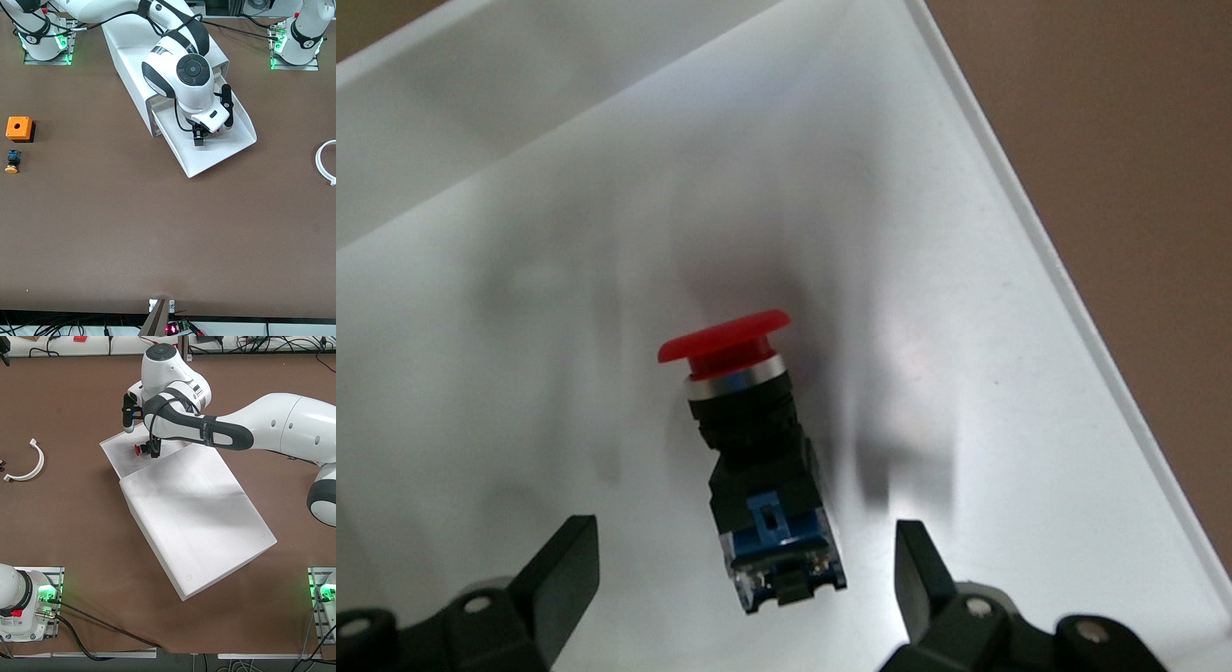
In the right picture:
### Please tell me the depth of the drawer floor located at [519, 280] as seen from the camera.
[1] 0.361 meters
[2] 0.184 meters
2

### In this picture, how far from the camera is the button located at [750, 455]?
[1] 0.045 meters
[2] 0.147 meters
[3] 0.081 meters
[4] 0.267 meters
2

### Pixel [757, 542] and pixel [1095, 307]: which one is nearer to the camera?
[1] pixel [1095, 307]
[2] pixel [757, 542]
2

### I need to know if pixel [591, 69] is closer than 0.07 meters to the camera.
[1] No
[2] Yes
1

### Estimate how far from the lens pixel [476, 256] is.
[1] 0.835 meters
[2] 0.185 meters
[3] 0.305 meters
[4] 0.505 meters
2

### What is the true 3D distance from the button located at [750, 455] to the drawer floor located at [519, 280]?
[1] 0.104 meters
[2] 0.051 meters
1

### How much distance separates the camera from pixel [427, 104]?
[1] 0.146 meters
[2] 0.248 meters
1

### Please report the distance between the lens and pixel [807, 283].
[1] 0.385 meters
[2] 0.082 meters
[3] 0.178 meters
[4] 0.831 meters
3

